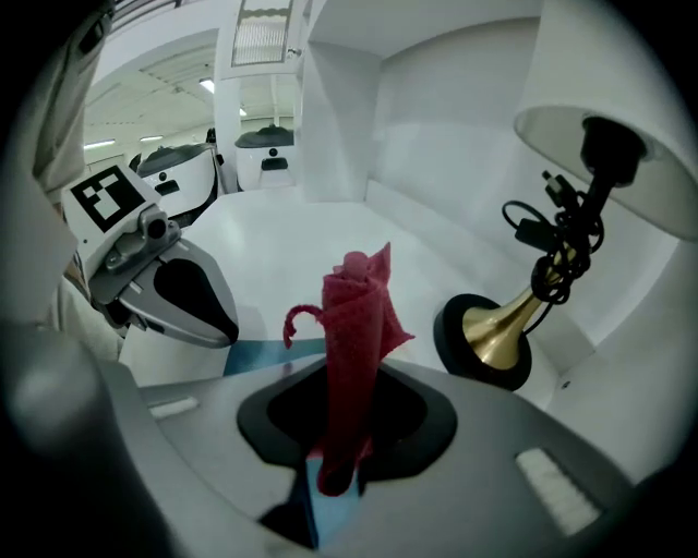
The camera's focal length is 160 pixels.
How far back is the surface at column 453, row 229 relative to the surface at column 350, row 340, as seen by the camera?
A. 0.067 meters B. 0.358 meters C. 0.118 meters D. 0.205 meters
D
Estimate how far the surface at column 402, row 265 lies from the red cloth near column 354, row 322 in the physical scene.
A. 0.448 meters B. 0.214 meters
B
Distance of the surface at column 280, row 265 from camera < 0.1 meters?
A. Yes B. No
B
